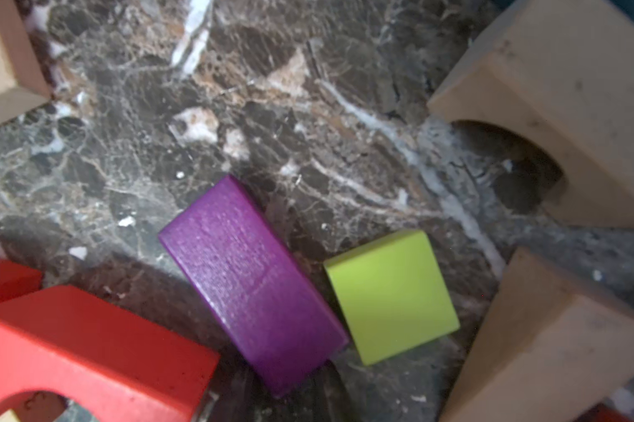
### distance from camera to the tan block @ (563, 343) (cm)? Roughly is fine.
8 cm

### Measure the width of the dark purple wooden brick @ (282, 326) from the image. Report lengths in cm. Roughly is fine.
3 cm

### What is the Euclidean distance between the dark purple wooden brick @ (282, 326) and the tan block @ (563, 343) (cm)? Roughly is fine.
8 cm

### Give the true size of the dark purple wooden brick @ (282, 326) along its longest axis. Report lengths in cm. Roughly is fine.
6 cm

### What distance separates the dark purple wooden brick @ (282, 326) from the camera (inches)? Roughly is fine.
3 in

